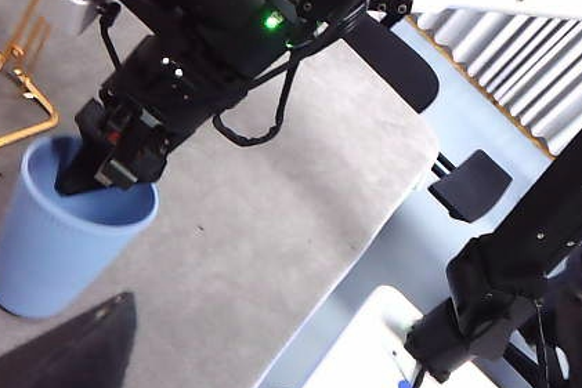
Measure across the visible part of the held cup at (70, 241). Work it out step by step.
Real span ~ 6.7 cm
Edges: (10, 203), (108, 265)
Apparent span = sqrt((108 - 10)**2 + (265 - 203)**2) = 116 px
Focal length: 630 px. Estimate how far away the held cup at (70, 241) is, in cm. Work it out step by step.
Depth = focal length * real span / apparent span = 630 * 6.7 / 116 = 36.4 cm
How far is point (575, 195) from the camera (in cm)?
48.3
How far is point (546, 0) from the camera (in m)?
0.360
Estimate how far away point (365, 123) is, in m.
0.875
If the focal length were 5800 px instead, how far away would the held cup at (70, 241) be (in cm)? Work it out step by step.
Depth = focal length * real span / apparent span = 5800 * 6.7 / 116 = 335.0 cm
